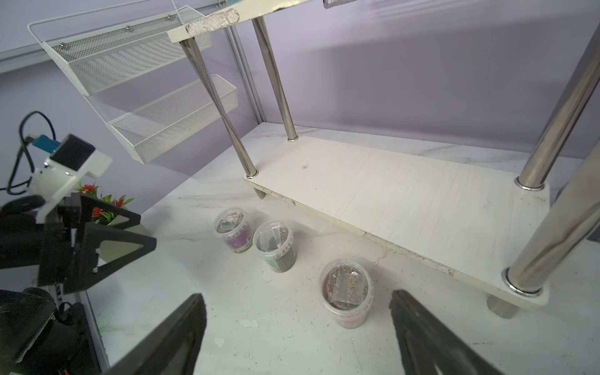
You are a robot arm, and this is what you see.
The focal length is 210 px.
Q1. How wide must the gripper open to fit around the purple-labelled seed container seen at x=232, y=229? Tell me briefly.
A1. Something like 6.4 cm.

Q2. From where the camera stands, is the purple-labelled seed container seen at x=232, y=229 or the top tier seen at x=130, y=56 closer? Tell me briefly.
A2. The purple-labelled seed container is closer.

